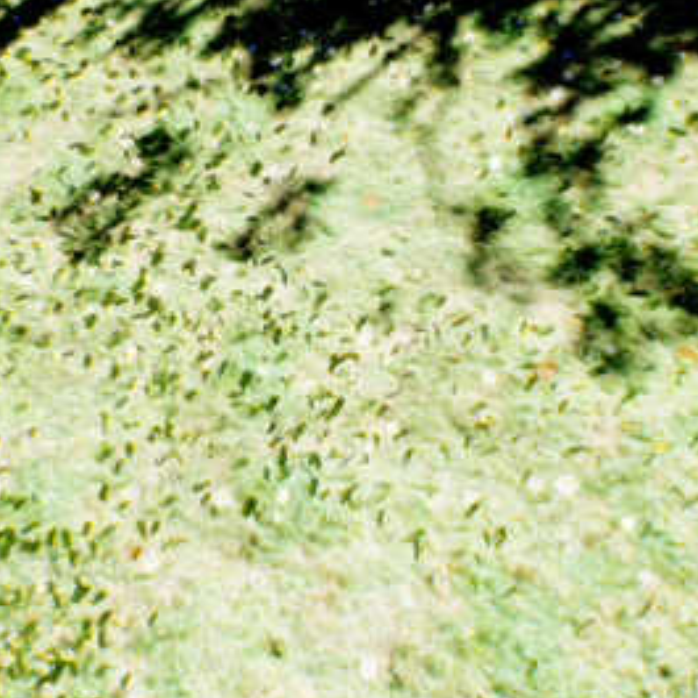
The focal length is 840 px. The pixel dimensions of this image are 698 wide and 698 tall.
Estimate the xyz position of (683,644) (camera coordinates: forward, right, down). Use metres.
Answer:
(3.79, 1.37, 1.18)

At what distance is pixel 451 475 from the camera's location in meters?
4.35

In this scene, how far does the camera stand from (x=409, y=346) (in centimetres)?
471

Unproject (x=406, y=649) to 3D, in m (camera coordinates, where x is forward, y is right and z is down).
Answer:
(4.03, 0.24, 1.30)

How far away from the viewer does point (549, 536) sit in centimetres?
411

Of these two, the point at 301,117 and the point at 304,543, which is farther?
the point at 301,117

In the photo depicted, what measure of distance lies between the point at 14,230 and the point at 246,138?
183cm

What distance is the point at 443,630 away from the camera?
403cm

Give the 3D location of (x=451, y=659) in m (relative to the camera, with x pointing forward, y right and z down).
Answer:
(3.97, 0.44, 1.32)

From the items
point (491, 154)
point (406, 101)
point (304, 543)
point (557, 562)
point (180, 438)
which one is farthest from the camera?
point (406, 101)

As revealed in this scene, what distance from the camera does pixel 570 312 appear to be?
4.62 metres

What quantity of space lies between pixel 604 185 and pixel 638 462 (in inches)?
66.0

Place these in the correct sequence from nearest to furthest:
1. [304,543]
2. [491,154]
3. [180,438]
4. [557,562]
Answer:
[557,562] < [304,543] < [180,438] < [491,154]

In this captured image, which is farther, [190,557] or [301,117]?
[301,117]

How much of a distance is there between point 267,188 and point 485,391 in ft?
6.87

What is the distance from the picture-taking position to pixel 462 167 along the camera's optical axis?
5.26m

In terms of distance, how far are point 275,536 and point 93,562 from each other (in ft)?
3.30

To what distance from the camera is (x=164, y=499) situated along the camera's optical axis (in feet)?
15.1

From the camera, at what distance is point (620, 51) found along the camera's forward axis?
5409 mm

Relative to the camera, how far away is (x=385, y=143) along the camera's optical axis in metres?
5.51

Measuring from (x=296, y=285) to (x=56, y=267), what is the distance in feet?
5.89

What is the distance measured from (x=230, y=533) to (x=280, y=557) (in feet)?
1.00

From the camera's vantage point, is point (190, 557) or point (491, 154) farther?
point (491, 154)
